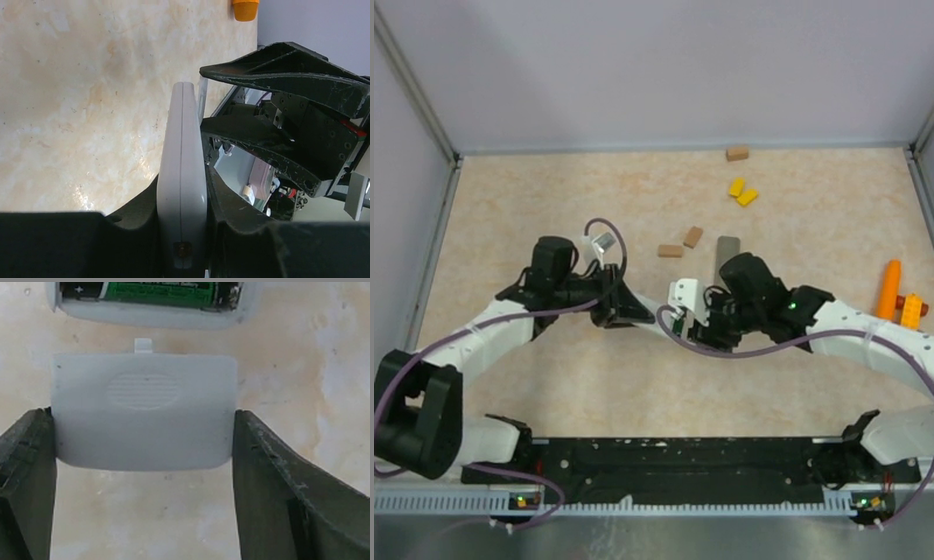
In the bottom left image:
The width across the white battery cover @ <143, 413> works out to 49 mm.
